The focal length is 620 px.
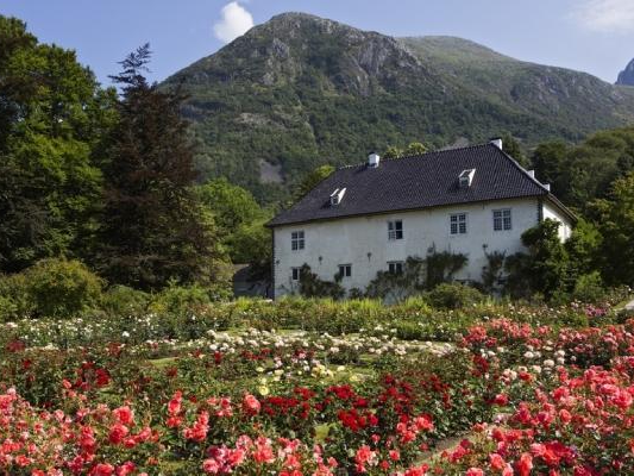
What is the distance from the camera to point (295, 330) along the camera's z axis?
1534 centimetres

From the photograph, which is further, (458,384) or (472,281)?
(472,281)

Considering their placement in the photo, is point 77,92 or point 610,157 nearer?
point 77,92

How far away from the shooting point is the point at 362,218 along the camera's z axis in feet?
109

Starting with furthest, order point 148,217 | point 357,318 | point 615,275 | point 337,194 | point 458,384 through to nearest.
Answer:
point 337,194, point 148,217, point 615,275, point 357,318, point 458,384

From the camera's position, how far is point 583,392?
5484mm

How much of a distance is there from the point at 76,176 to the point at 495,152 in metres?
21.3

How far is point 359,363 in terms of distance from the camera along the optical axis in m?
9.79

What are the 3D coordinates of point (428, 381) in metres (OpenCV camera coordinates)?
(1.10, 1.42, 6.21)

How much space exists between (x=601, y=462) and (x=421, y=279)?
89.0 feet

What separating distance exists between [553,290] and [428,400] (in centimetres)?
2251

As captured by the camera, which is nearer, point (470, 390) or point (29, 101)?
point (470, 390)

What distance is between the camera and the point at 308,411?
5239mm

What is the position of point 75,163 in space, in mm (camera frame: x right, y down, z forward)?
(-12115, -3728, 30838)

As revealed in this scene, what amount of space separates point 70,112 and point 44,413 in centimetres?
3095

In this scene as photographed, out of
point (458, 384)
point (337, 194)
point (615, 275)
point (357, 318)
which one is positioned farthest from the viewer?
point (337, 194)

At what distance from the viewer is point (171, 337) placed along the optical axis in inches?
520

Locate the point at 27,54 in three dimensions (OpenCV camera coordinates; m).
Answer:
(-14.89, -9.47, 31.58)

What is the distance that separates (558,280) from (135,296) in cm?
1740

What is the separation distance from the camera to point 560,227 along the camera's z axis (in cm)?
3159

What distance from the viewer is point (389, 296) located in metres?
31.7

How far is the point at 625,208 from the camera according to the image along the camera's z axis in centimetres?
2301

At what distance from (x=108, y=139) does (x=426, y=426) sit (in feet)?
97.9
